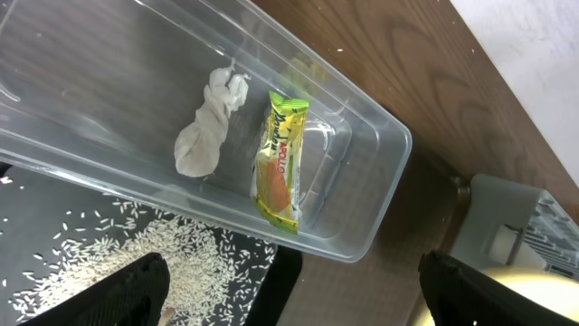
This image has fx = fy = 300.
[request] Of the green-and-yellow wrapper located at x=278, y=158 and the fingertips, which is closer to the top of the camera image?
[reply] the green-and-yellow wrapper located at x=278, y=158
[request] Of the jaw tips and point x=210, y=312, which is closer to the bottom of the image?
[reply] point x=210, y=312
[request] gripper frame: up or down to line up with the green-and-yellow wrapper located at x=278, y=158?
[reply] down
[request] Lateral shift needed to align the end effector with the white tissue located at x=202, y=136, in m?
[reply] left by 0.075 metres
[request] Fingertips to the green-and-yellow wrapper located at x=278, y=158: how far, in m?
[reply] 0.170 metres
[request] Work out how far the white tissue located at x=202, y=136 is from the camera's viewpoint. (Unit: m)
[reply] 0.247 metres
